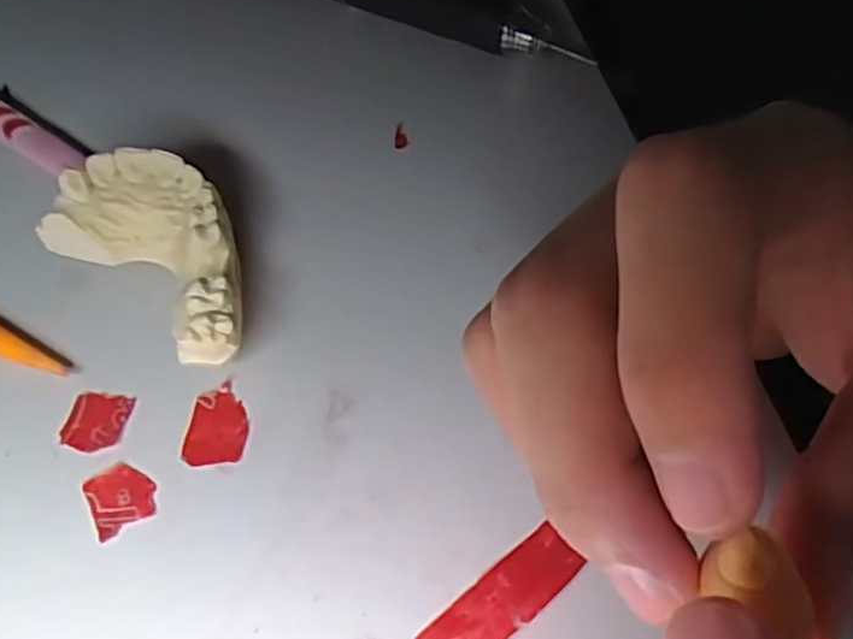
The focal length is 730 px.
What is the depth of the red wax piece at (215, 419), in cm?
19.2
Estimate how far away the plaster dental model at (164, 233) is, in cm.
20.0
